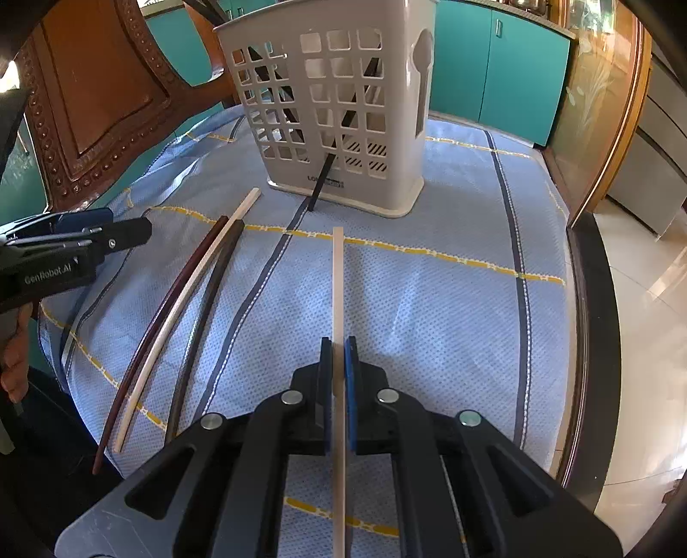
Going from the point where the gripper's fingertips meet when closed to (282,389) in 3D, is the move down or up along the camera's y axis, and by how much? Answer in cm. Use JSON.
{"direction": "down", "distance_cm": 2.0}

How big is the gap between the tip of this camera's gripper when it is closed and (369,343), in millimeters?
16

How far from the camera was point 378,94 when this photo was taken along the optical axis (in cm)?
11.6

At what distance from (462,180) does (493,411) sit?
0.184 metres

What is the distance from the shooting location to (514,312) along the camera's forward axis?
13.1 cm

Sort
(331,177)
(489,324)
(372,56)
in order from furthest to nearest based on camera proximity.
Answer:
(331,177), (489,324), (372,56)

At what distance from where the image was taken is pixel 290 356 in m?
0.134

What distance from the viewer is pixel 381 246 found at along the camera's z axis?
0.171 meters

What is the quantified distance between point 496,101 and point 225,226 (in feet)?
4.913

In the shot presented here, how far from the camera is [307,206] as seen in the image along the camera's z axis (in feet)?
0.667

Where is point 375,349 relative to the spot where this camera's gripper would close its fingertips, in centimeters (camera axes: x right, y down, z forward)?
(1.8, 0.0, 0.3)

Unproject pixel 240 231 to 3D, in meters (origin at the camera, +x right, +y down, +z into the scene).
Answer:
(-0.076, -0.036, 0.192)

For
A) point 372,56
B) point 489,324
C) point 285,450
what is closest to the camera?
point 285,450

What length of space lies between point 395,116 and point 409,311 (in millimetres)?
110

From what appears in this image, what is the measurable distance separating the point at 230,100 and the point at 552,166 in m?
1.418

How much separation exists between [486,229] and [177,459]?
21.0 centimetres

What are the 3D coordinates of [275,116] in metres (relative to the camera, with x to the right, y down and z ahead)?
(-0.046, -0.118, 0.163)

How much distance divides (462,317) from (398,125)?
11.4cm

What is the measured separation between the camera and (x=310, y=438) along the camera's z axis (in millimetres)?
65

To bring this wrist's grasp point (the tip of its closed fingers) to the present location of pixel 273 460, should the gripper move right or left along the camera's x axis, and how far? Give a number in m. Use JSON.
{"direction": "left", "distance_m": 0.017}

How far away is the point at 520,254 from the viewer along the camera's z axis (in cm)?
15.4

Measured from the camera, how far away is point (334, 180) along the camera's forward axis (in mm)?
188

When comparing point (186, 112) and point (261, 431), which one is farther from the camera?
point (186, 112)

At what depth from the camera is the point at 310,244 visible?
0.179m

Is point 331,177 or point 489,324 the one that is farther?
point 331,177

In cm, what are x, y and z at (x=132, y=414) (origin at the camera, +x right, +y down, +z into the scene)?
(-13.5, 8.9, 11.6)

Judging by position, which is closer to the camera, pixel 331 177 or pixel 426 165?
pixel 331 177
